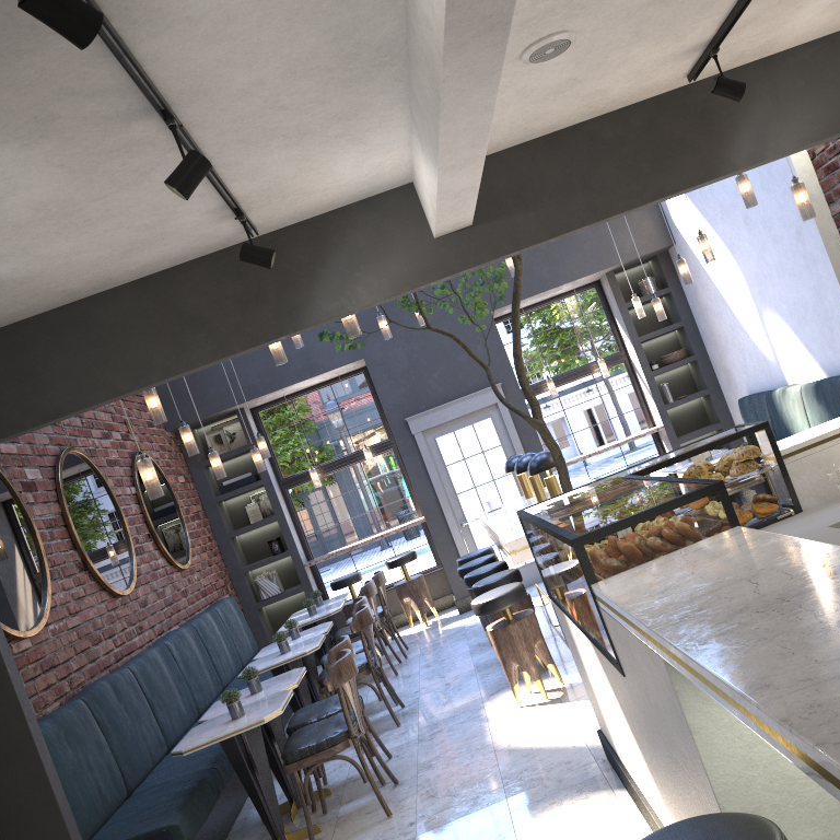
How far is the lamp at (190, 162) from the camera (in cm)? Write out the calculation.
Edge pixels: (175, 123), (175, 193)
Actual size: about 22.0 cm
Size in pixels = 193 - 123 = 70 px
Focal length: about 970 px
Depth = focal length * actual size / size in pixels = 970 * 22.0 / 70 = 304.9 cm
